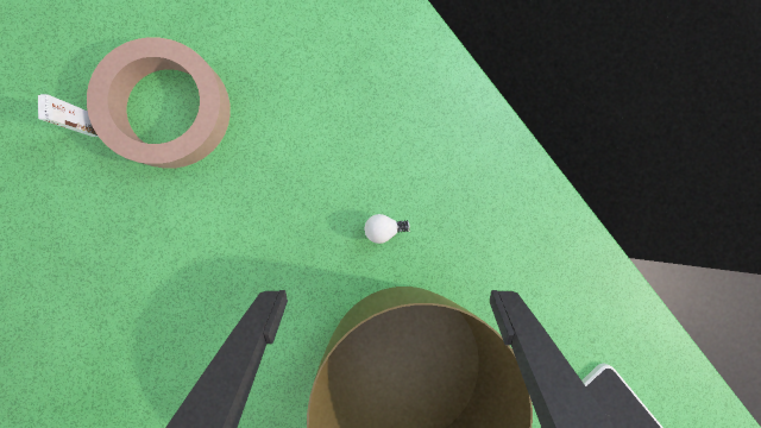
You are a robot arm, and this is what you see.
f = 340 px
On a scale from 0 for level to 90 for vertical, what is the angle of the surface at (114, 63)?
approx. 1°
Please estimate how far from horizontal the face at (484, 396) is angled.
approx. 85°
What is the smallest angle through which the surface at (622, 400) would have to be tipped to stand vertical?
approx. 90°
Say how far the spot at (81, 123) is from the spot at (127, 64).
approx. 6.3 centimeters
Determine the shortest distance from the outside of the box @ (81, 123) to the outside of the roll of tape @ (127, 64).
approx. 0.6 centimeters
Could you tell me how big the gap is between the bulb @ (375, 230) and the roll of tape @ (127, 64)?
approx. 15.6 centimeters
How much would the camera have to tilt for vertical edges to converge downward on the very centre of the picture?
approx. 4°
